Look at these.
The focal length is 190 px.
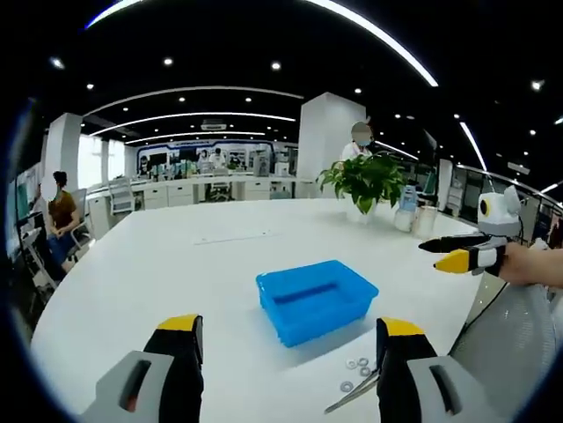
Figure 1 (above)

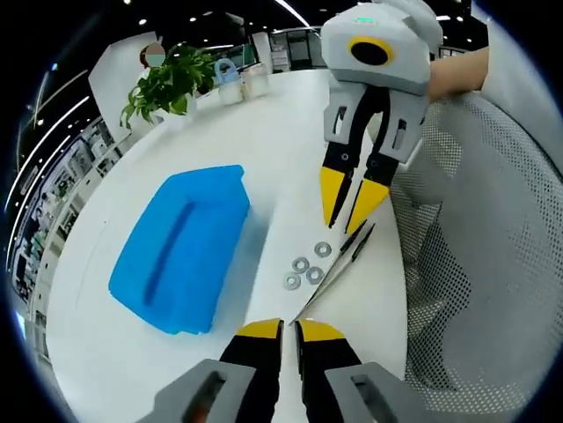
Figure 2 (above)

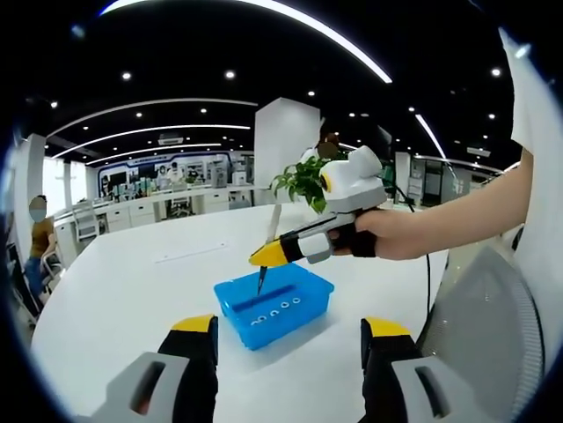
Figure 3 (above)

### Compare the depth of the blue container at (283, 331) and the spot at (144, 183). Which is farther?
the spot at (144, 183)

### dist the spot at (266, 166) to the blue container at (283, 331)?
3.29 m

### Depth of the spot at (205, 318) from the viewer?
0.09 m

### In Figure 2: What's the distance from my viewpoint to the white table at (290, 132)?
0.32 m

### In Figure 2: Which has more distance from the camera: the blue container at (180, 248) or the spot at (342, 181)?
the blue container at (180, 248)

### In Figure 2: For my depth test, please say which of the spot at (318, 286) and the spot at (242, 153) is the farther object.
the spot at (242, 153)

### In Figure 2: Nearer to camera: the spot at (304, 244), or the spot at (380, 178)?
the spot at (380, 178)

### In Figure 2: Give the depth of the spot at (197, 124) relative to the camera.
0.51 m

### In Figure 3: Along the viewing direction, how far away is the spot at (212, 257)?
0.50 m

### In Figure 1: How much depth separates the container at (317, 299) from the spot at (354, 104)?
2.40 m

